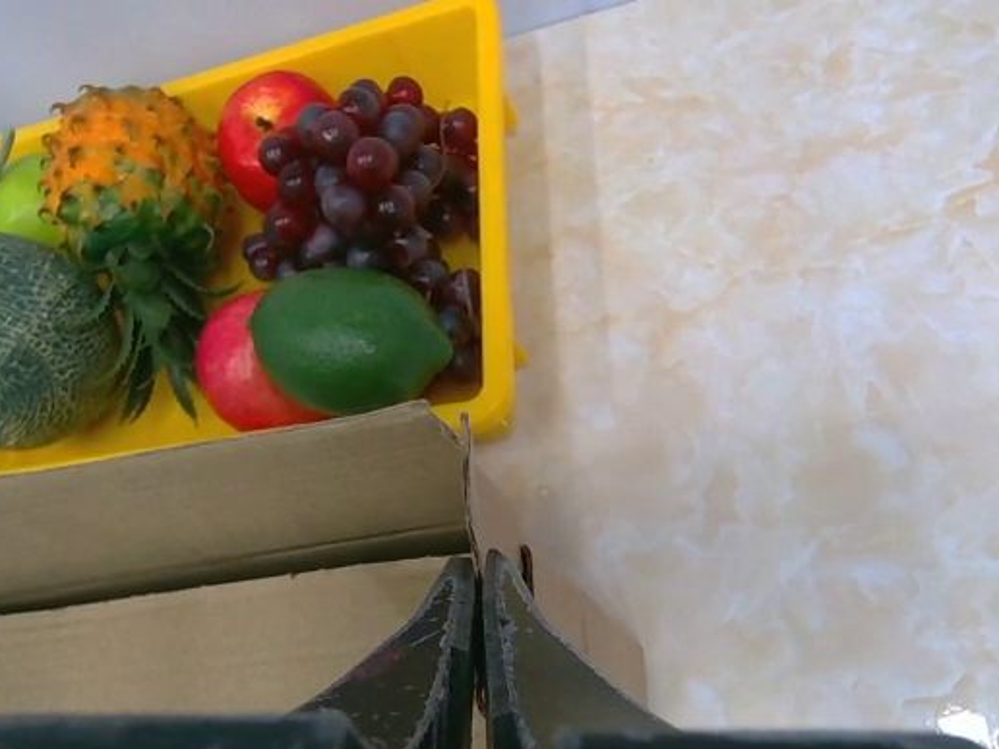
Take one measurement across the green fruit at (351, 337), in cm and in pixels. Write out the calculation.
Real size ≈ 7.6 cm
Opposite edges: (259, 360), (432, 317)
Size in pixels = √((432 - 259)² + (360 - 317)²) = 178 px
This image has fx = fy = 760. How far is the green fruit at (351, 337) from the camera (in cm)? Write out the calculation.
Depth = focal length × real size / size in pixels = 760 × 7.6 / 178 = 32.4 cm
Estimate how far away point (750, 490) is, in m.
0.345
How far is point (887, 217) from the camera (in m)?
0.362
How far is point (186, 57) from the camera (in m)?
0.478
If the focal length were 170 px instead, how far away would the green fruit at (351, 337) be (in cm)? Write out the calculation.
Depth = focal length × real size / size in pixels = 170 × 7.6 / 178 = 7.3 cm
